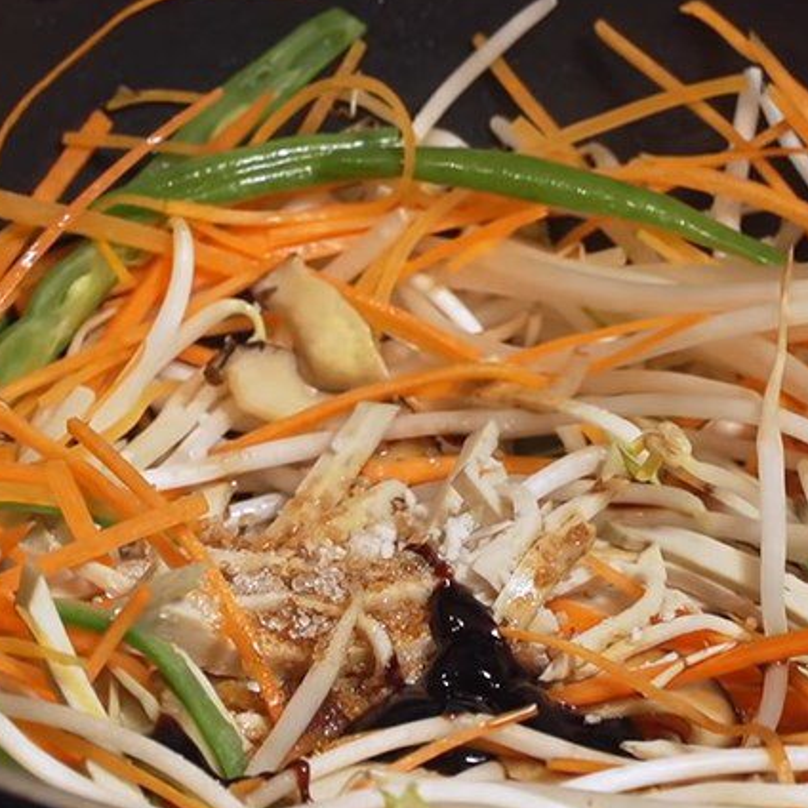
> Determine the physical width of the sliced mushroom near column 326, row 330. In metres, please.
0.010 metres
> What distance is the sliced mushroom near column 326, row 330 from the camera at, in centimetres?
45.2 centimetres
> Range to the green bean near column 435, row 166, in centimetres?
46.6 centimetres
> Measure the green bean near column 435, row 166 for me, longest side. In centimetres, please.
9.5 centimetres
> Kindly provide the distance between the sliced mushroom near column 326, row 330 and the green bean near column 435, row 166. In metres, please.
0.030 metres
